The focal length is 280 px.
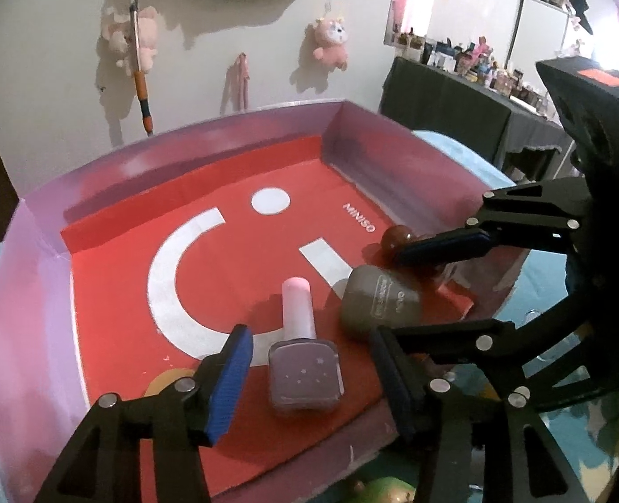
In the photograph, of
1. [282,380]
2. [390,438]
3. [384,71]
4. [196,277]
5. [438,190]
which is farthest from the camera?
[384,71]

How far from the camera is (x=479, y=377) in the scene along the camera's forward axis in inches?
5.41

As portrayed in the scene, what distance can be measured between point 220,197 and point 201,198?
0.02 m

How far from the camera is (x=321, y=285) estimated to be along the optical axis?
0.580 ft

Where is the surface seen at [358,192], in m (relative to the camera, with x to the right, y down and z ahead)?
(0.045, -0.054, 0.245)

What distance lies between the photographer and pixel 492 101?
76.8 cm

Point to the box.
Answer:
(36, 289)

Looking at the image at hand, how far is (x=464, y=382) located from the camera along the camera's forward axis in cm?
13.6

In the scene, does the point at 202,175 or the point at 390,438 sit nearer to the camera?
the point at 390,438

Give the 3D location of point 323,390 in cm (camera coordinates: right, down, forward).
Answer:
(0.6, 6.2, 11.2)

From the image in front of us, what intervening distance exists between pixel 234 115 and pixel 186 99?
2.931 feet

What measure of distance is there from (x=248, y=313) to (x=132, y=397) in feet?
0.29

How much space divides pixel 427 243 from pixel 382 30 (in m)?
1.36

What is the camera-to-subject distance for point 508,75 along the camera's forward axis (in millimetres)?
1082

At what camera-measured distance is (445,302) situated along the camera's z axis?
6.81 inches

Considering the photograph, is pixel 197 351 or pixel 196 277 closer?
pixel 197 351

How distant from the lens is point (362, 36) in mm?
957

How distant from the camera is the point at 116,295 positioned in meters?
0.15

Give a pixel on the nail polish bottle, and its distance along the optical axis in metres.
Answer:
(305, 372), 0.116 metres
